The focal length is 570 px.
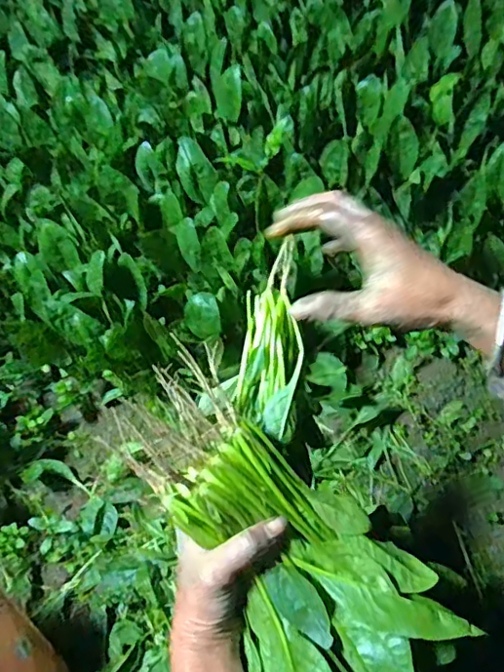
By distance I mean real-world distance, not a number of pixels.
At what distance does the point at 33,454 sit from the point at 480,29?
1005mm

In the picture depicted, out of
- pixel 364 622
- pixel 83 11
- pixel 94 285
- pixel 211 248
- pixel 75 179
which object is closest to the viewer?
pixel 364 622

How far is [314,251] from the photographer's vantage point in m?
0.463

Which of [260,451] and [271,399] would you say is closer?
[260,451]

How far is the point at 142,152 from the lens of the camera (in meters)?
0.876

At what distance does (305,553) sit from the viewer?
1.287 ft

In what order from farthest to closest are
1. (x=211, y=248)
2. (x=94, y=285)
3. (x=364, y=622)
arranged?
1. (x=94, y=285)
2. (x=211, y=248)
3. (x=364, y=622)

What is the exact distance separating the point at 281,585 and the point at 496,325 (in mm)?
231

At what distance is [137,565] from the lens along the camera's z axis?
0.747 meters

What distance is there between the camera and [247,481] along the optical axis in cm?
38.1

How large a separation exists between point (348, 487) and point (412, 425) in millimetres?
133

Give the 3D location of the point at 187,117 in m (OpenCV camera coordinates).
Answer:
(-0.099, -0.340, 0.917)

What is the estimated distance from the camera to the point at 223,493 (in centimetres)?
37.3

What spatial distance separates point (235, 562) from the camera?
0.368 metres

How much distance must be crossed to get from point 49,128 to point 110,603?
2.482 feet

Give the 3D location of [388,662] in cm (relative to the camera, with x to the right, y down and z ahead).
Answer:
(9.0, 21.5, 35.6)

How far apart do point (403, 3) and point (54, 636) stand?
1.117 m

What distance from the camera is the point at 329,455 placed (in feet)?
2.646

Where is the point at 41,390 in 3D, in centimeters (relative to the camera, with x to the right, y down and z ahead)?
(-34.0, 9.1, 93.7)

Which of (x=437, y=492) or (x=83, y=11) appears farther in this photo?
(x=83, y=11)

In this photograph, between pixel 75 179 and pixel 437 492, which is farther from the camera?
pixel 75 179

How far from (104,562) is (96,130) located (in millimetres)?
654

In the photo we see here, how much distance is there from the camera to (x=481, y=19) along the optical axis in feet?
3.225
